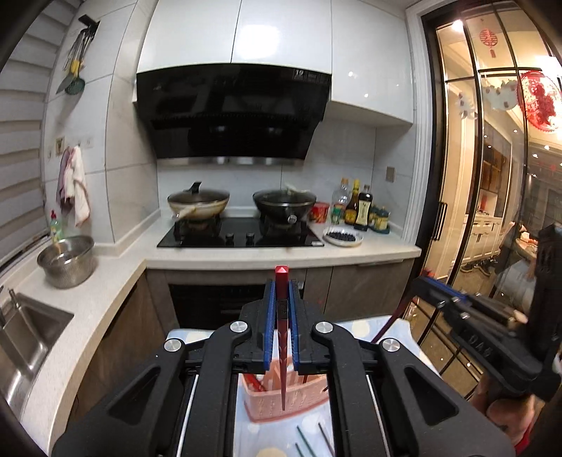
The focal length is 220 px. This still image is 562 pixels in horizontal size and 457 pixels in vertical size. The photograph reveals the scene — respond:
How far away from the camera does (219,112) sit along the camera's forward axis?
0.84m

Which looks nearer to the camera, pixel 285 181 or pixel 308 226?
pixel 308 226

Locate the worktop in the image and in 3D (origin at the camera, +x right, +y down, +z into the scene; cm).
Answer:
(397, 330), at (35.7, 31.6, 54.2)

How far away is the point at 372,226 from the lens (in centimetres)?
124.6

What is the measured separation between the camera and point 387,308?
1.09m

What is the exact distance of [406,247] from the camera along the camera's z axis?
1009 millimetres

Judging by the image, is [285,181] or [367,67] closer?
[367,67]

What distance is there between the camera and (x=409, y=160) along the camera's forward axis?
1.03m

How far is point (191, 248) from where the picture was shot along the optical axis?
2.836 feet

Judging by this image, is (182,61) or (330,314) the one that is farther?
(330,314)

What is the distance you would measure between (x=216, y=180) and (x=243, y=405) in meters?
1.18

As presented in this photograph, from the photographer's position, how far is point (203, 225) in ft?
3.42

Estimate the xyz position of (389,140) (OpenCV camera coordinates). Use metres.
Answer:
(0.700, -0.564, 1.195)

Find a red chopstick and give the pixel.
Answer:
[282,316]

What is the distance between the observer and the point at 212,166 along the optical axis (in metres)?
1.23

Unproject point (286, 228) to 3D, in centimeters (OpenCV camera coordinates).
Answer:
(2.7, 0.1, 112.4)

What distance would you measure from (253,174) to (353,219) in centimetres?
66.7

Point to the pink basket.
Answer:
[281,404]

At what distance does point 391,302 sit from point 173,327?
46.57 inches

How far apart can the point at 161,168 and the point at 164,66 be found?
65.5 cm
